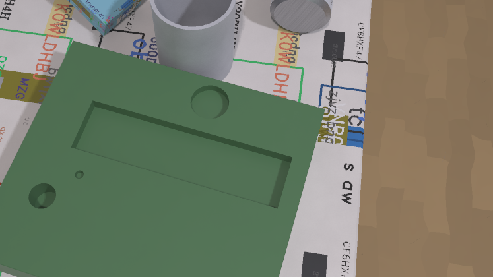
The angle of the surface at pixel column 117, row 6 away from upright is 71 degrees.
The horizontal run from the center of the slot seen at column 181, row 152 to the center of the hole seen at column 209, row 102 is 0.049 metres.
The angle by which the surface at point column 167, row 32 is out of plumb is 0 degrees.
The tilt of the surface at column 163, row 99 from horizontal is 0 degrees.
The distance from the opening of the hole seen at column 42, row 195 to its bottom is 0.018 metres.
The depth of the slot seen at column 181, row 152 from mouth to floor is 0.010 metres.
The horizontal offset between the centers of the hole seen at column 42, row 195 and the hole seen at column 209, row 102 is 0.147 metres.
